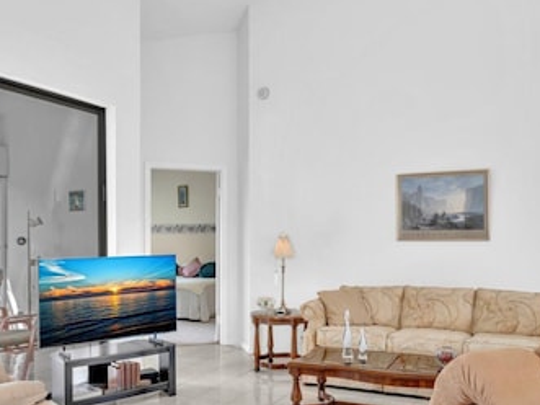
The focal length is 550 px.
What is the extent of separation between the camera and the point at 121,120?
5363 millimetres

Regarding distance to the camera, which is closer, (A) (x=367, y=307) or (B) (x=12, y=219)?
(B) (x=12, y=219)

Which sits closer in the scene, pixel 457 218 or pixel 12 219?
pixel 12 219

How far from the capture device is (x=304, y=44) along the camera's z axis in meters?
6.23

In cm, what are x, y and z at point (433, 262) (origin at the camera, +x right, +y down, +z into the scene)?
(166, 61, 556)

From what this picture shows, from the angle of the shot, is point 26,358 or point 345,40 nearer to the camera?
point 26,358

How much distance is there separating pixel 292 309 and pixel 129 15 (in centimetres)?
339

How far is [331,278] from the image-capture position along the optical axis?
5.94 meters

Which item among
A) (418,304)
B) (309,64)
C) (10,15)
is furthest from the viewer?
(309,64)

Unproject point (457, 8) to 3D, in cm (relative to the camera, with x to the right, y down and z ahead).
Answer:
(188, -192, 566)

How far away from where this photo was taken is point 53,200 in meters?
4.75

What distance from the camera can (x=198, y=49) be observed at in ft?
23.0

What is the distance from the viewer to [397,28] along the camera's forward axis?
19.3 ft

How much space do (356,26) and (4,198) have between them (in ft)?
12.9

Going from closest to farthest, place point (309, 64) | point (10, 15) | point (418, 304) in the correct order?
point (10, 15), point (418, 304), point (309, 64)

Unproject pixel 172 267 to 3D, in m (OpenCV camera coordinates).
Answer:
(-0.86, 0.57, 4.81)

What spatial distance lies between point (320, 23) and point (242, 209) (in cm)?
227

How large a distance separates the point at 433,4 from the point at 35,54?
3.84 metres

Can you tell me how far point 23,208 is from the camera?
4479 millimetres

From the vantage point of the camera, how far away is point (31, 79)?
4456 millimetres

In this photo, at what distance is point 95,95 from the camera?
508cm

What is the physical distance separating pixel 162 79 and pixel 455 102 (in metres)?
3.47

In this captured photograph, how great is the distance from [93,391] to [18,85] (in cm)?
249
